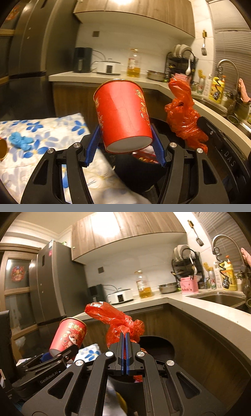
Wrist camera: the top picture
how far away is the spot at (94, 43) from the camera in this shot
About 42.5 inches.
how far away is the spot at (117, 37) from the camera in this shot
About 42.6 inches.
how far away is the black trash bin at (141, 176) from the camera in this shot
About 7.9 inches.
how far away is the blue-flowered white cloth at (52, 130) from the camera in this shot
About 12.0 inches.
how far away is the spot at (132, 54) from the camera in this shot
About 39.8 inches.
